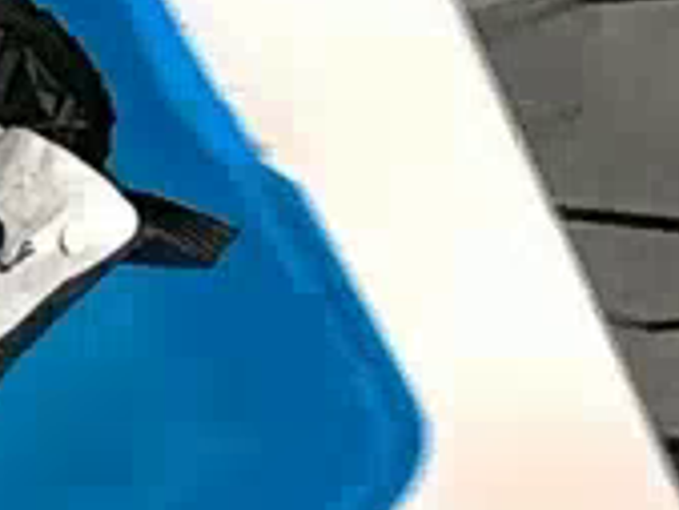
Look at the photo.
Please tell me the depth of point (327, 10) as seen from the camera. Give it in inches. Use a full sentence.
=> From where the picture was taken, point (327, 10) is about 15.5 in away.
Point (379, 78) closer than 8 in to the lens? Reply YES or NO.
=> NO
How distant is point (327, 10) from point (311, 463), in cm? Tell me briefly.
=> Straight-line distance, point (311, 463) to point (327, 10): 19.6 cm.
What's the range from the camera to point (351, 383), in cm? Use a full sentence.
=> Point (351, 383) lies at roughly 30.9 cm from the camera.
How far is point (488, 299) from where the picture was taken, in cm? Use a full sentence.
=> Point (488, 299) has a depth from the camera of 46.5 cm.
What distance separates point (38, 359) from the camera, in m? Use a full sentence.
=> Looking through the camera, point (38, 359) is about 0.298 m away.
